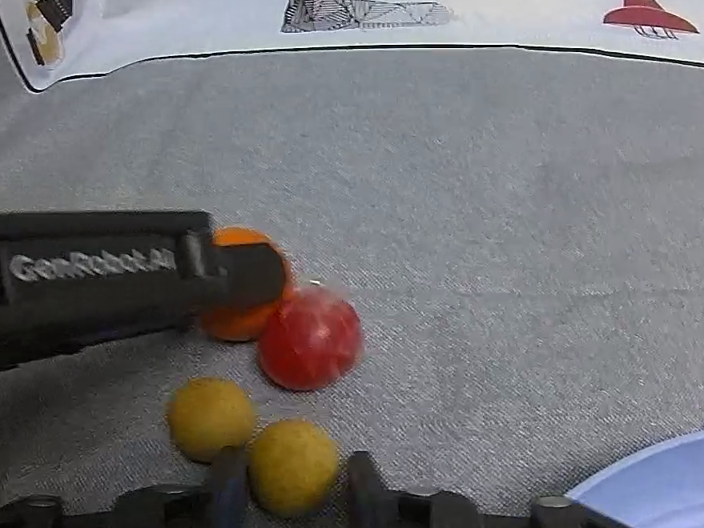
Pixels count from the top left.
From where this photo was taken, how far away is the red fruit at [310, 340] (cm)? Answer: about 18.5 centimeters
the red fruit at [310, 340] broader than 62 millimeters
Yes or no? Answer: no
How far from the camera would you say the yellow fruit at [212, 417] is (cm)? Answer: about 17.3 centimeters
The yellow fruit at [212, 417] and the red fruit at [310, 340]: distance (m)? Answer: about 0.038 meters
